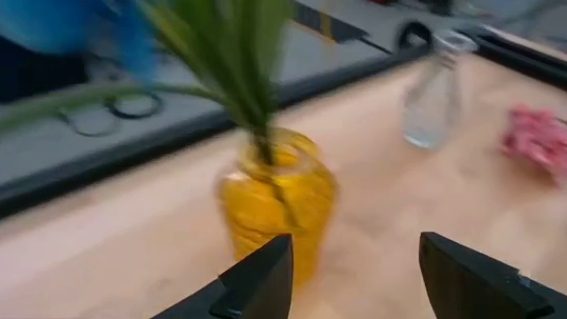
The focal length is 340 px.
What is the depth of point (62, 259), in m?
0.237
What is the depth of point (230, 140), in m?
0.358
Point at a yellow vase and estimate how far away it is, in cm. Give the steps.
Pixel: (260, 217)
Edges: (217, 188), (329, 218)
Size in the image = √((329 − 217)² + (218 − 188)²) = 116 px
Actual size ≈ 6.8 cm
Distance from the camera = focal length × actual size / size in the image = 340 × 6.8 / 116 = 19.9 cm
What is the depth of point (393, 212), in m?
0.309
